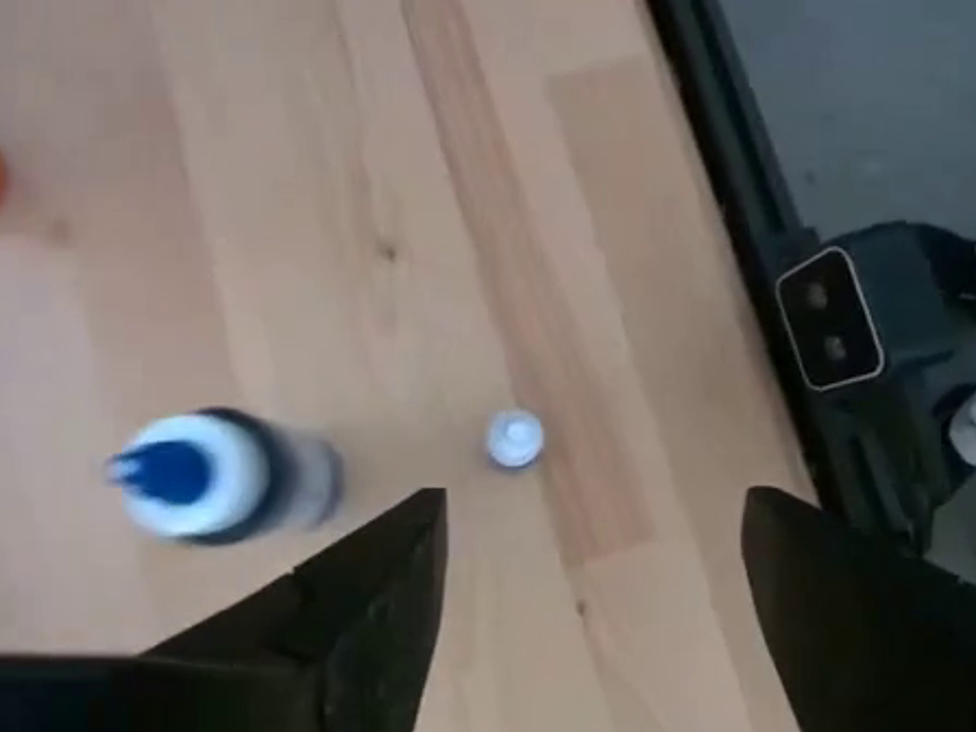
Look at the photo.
Suppose the blue-capped bottle at (216, 478) was accidentally set down in the tiny whitish bottle at (510, 438)'s spot. To return it, should it go right or left in this view?
(A) left
(B) right
(A) left
For a person standing opposite the camera and facing it, which side of the blue-capped bottle at (216, 478) is the tiny whitish bottle at (510, 438) on from their point of view, left or right?
(A) right
(B) left
(B) left
